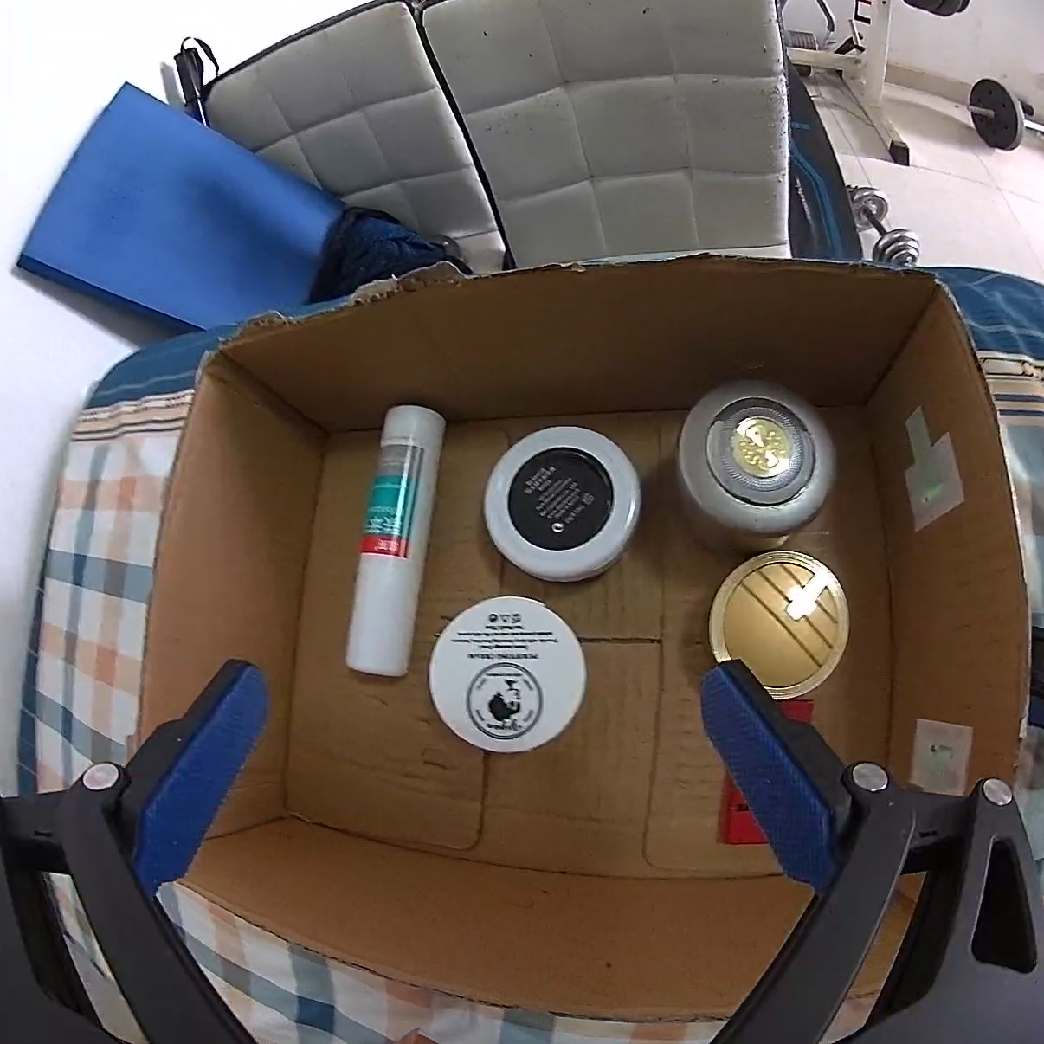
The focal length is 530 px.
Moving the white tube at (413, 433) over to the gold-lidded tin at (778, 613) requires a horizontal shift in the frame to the right.
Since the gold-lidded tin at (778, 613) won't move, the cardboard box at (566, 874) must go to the right in the image to meet it.
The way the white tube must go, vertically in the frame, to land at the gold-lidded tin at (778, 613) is down.
